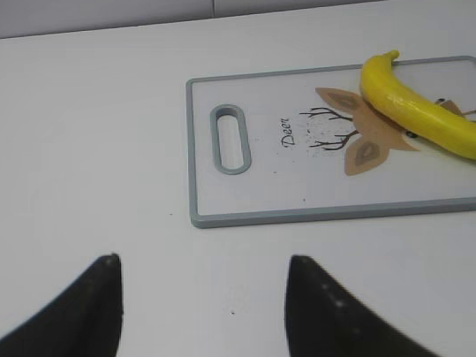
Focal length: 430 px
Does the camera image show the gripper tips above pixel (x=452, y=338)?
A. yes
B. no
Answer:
A
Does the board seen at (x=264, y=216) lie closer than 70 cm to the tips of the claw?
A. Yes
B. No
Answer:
A
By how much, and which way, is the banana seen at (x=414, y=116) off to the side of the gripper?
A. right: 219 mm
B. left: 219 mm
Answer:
A
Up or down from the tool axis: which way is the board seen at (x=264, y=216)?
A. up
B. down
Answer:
B
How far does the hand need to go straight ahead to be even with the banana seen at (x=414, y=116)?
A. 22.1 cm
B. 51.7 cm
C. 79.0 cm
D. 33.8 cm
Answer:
D
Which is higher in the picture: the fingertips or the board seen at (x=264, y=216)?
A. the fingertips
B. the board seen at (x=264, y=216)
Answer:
B
